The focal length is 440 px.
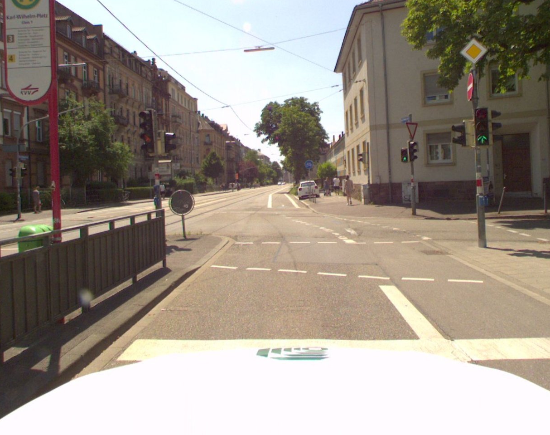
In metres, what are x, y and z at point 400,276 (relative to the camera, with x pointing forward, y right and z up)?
(7.23, 2.06, -0.93)

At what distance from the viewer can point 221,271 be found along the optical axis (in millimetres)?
7690

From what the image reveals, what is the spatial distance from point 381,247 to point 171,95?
73653mm

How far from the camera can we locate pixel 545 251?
8.65m

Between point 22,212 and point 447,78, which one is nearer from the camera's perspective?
point 447,78

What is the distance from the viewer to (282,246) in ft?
34.4

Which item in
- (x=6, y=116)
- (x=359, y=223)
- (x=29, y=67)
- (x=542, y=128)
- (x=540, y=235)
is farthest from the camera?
(x=6, y=116)

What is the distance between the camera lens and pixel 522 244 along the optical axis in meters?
9.72

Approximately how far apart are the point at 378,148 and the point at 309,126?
99.9 ft

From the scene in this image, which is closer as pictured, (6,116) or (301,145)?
(6,116)

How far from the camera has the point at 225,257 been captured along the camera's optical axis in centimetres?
917

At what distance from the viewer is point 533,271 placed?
7047 mm

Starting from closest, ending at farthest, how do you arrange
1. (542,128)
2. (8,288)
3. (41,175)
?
1. (8,288)
2. (542,128)
3. (41,175)

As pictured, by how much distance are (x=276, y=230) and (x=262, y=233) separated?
3.18 ft

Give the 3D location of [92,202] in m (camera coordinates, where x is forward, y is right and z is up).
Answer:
(38.96, -15.96, 1.35)

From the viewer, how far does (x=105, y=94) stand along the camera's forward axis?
50.6 m

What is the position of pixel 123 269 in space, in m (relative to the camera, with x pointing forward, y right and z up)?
(6.16, -2.06, -0.68)

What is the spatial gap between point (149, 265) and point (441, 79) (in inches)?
521

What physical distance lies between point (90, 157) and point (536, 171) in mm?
31152

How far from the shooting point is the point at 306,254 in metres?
9.38

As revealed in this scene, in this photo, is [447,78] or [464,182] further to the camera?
[464,182]

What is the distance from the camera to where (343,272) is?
24.6ft

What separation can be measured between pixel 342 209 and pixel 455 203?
5448 mm
